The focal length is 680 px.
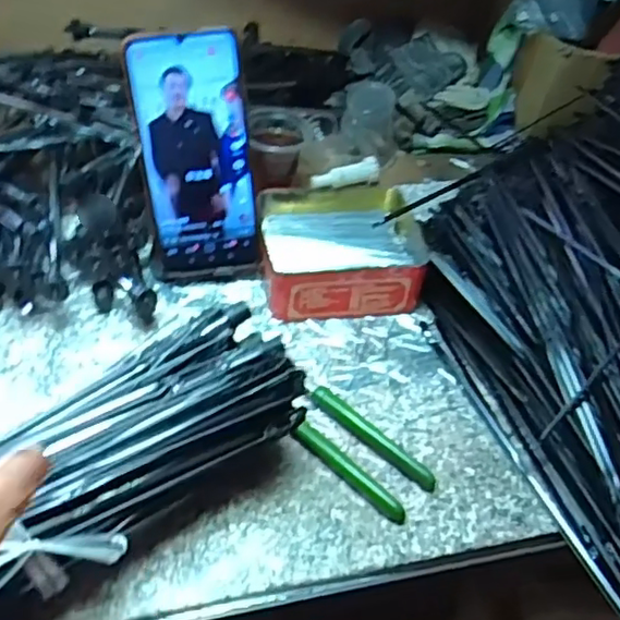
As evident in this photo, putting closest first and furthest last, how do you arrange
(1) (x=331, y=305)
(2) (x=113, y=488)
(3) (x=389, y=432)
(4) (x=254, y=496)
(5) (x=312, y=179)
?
(2) (x=113, y=488), (4) (x=254, y=496), (3) (x=389, y=432), (1) (x=331, y=305), (5) (x=312, y=179)

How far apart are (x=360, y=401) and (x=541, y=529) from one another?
5.56 inches

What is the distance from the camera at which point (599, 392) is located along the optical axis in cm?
44.7

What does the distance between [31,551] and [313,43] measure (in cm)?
66.3

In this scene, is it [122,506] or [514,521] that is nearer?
[122,506]

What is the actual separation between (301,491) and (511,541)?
13.3 centimetres

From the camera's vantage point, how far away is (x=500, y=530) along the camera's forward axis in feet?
1.368

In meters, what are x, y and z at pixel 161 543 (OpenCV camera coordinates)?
(-0.087, 0.137, 0.386)

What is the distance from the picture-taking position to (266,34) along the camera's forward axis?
0.778 metres

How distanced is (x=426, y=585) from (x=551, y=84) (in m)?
0.528

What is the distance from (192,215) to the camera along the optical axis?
0.509 meters

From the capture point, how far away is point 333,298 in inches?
20.15

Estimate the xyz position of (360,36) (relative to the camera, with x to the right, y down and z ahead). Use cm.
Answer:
(5.3, -29.5, 76.2)

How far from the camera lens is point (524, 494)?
0.437 meters

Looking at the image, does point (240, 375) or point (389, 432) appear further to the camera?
point (389, 432)

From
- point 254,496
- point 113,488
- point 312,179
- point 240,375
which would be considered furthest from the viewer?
point 312,179

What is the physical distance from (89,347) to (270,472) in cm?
16.5

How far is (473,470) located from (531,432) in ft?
0.173

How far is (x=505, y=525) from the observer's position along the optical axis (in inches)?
16.52

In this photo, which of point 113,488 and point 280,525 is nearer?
point 113,488

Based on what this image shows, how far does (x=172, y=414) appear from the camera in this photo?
35.1 cm

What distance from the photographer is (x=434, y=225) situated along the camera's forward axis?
545 mm

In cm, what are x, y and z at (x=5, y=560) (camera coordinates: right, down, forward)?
(-13.8, 11.4, 29.4)
